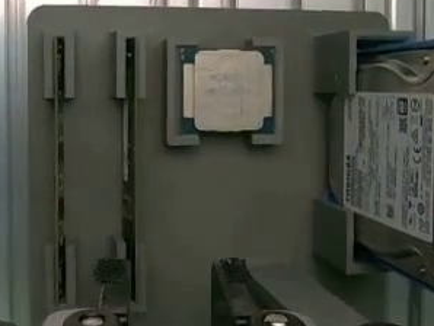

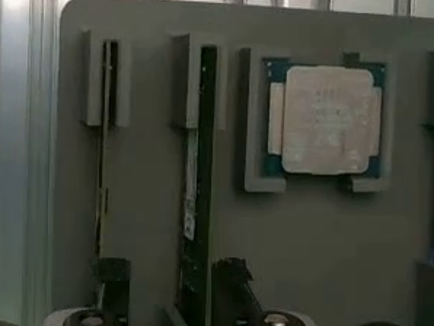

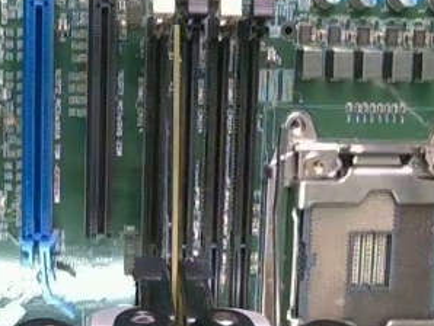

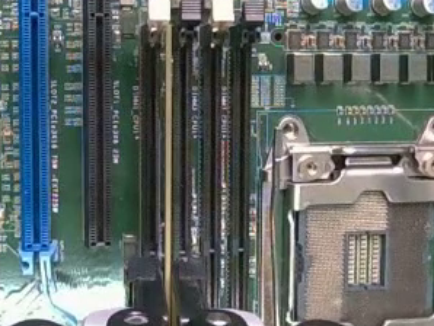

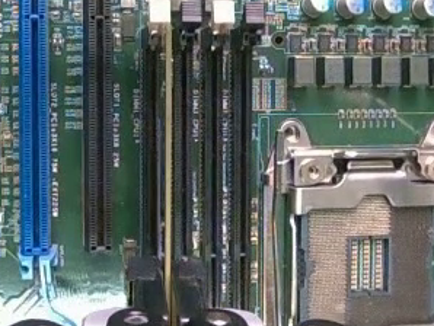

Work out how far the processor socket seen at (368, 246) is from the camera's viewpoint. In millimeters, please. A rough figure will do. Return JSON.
{"answer_mm": 219}
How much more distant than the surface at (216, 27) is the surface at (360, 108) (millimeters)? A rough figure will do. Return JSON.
{"answer_mm": 35}
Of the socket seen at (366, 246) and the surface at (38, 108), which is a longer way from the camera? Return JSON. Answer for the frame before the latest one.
{"answer": "socket seen at (366, 246)"}
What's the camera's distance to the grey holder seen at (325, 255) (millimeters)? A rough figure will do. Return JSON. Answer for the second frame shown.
{"answer_mm": 260}
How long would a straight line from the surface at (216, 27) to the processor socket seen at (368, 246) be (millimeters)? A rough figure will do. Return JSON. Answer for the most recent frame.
{"answer_mm": 98}
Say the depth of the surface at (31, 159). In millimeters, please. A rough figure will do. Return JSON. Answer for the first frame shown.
{"answer_mm": 298}
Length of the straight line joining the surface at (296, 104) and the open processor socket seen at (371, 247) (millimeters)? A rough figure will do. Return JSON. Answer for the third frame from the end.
{"answer_mm": 58}
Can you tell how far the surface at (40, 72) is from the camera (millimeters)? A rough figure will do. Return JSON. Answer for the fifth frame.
{"answer_mm": 179}
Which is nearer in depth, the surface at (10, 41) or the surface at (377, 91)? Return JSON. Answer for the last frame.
{"answer": "surface at (10, 41)"}
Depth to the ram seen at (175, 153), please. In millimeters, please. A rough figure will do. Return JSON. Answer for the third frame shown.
{"answer_mm": 183}
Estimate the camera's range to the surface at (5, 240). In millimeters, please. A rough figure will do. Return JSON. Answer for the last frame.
{"answer_mm": 189}
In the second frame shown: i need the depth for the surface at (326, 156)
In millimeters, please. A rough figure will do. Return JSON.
{"answer_mm": 240}
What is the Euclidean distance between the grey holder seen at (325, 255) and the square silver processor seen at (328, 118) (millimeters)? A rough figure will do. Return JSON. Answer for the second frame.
{"answer_mm": 62}
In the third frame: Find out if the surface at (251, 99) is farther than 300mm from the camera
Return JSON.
{"answer": false}
